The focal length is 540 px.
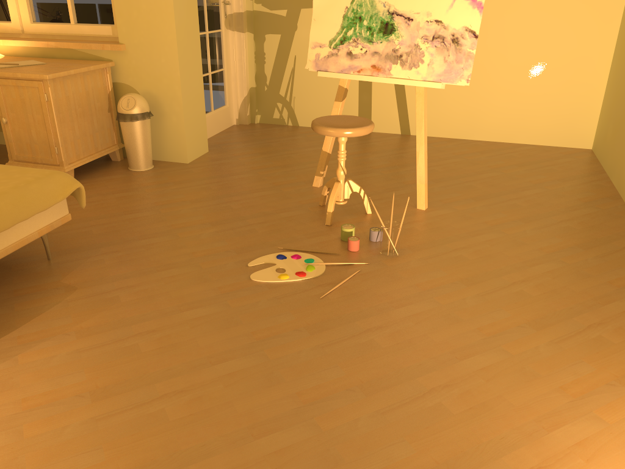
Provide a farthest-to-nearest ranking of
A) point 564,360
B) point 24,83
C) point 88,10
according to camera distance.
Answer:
point 88,10, point 24,83, point 564,360

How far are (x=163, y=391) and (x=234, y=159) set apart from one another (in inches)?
104

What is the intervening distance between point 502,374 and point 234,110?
394 cm

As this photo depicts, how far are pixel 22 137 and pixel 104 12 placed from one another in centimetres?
112

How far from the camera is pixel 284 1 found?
15.7 ft

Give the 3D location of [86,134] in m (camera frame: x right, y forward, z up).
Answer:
(-1.57, 3.77, 0.70)

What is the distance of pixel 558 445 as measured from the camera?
5.24ft

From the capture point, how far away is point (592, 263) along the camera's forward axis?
2652 mm

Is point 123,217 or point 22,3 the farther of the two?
point 22,3

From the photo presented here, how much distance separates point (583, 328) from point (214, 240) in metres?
1.77

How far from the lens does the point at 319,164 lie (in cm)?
358

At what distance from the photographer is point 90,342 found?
2.04 metres

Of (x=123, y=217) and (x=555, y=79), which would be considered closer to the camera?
(x=123, y=217)

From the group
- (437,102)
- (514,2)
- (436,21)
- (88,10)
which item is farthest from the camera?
(437,102)

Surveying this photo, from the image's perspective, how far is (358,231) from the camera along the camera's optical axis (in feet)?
9.75

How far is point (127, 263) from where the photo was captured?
2.62 m

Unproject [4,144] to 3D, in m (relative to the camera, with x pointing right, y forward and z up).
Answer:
(-2.57, 4.52, 0.75)

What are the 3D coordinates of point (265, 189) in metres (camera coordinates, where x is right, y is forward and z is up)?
(-0.31, 3.57, 0.30)

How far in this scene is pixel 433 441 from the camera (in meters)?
1.61

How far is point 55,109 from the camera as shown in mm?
3429

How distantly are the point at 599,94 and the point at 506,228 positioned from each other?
2.11m

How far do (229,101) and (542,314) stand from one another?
3.66m

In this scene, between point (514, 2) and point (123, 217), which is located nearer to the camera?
point (123, 217)
